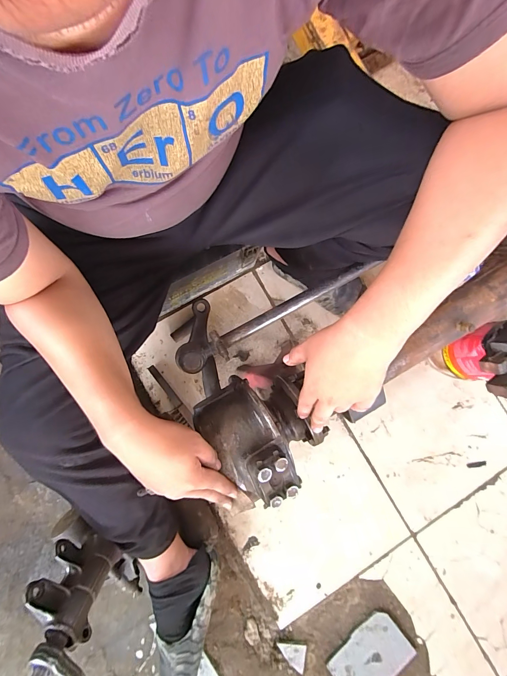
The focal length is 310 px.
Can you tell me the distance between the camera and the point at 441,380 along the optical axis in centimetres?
87.5

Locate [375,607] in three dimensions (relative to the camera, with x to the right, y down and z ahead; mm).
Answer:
(279, 630, 777)

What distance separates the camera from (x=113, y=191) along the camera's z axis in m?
0.331

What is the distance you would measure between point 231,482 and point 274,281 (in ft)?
1.839

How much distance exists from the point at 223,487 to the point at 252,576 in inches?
19.85

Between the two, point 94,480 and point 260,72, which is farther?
point 94,480

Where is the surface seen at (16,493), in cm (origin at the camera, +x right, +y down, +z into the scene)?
(-55.0, 35.4, 69.1)

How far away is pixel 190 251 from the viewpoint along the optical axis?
509mm

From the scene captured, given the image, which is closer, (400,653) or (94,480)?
(94,480)

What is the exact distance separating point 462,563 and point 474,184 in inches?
36.02

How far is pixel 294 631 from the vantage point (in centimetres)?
75.2

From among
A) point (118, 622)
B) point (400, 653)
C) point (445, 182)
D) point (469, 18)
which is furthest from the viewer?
point (400, 653)

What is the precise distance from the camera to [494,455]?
0.862 m

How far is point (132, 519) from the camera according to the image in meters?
0.567

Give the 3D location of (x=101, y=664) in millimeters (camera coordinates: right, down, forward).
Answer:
(-335, 705, 674)

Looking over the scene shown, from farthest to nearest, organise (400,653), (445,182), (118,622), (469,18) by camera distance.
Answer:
(400,653)
(118,622)
(445,182)
(469,18)

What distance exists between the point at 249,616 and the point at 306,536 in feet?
0.724

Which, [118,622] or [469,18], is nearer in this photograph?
[469,18]

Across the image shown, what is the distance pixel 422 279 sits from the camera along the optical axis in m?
0.304

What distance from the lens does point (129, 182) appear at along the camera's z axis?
0.328 meters

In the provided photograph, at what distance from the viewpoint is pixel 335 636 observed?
2.485 ft

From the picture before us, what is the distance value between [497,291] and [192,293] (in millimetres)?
597

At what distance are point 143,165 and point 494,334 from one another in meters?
0.793
